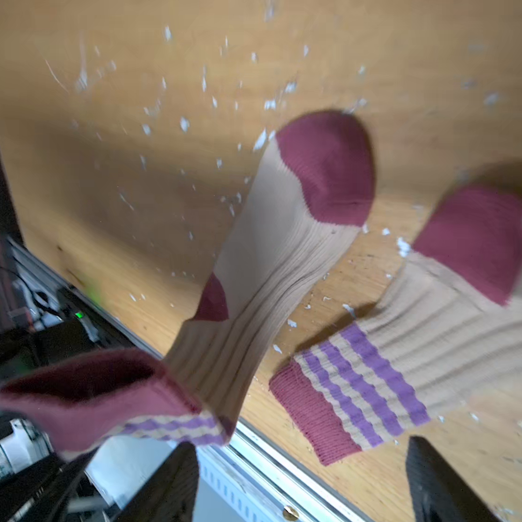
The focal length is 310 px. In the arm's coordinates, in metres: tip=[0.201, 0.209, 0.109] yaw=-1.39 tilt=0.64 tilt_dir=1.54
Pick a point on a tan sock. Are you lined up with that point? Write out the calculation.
Tan sock: pixel (305, 211)
Spot straight below the gripper: (399, 328)
Gap right in the image ≈ -0.055 m
Gap up in the image ≈ 0.055 m
Image right, in the arm's axes = (cos(yaw), sin(yaw)) = (cos(-1.39), sin(-1.39)) = (0.180, -0.984)
Image up, in the arm's axes = (-sin(yaw), cos(yaw)) = (0.984, 0.180)
Move = gap right × image right + gap up × image up = -0.055 × (0.180, -0.984) + 0.055 × (0.984, 0.180) = (0.044, 0.064) m
New position = tip + move = (0.201, 0.209) + (0.044, 0.064) = (0.245, 0.273) m
Length of the move = √(0.044² + 0.064²) = 0.078 m
Lined up (within 0.02 m)? 0.078 ≥ 0.02, so no
